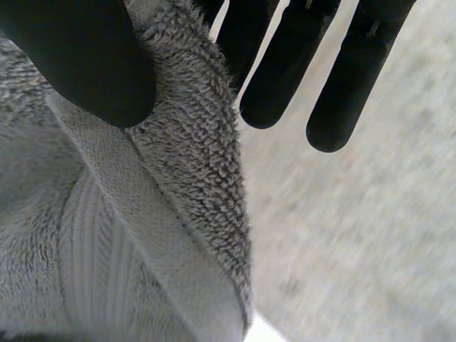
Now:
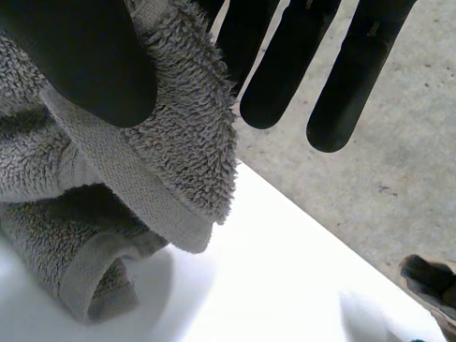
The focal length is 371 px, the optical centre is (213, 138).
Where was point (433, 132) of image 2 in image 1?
out of view
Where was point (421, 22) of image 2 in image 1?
[450, 194]
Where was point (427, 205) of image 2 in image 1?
out of view
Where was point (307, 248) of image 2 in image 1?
out of view
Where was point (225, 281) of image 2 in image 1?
out of view
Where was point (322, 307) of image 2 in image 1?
out of view
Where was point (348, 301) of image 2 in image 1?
out of view
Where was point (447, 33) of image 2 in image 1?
out of view
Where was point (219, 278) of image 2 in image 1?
out of view
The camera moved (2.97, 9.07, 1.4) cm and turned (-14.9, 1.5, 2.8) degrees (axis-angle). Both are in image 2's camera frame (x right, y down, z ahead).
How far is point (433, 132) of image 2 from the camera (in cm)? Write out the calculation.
Match in image 1: out of view, so can't triangulate
Estimated depth ≈ 53.2 cm
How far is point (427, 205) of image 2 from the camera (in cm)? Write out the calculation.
Match in image 1: out of view, so can't triangulate
Estimated depth ≈ 54.8 cm
